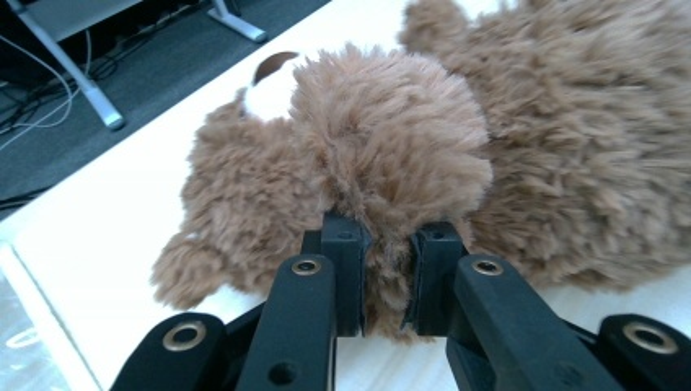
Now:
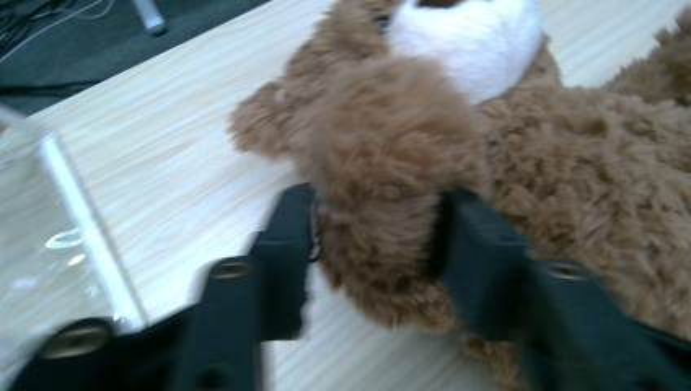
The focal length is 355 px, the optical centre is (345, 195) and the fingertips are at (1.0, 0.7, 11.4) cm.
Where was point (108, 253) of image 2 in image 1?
[68, 342]
